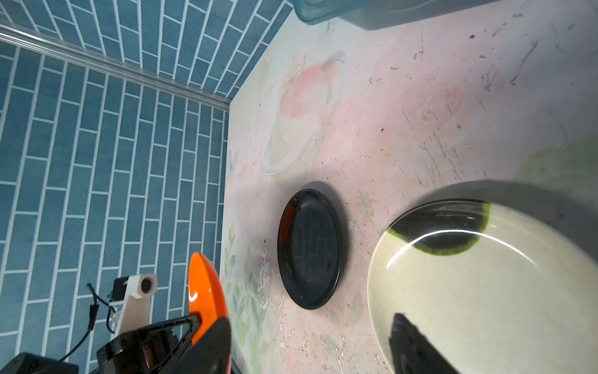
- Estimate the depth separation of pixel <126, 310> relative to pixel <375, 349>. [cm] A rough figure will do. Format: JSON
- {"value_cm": 6}
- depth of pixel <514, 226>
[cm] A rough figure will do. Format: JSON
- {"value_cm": 13}
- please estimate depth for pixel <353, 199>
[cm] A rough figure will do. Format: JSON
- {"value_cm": 26}
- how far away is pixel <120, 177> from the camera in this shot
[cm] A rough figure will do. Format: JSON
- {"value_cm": 65}
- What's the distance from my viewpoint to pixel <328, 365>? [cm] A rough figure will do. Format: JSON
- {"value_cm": 27}
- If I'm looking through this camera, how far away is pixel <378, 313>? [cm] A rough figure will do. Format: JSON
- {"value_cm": 20}
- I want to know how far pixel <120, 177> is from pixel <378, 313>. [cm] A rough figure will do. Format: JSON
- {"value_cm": 75}
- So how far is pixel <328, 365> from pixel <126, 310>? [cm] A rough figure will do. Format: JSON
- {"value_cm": 26}
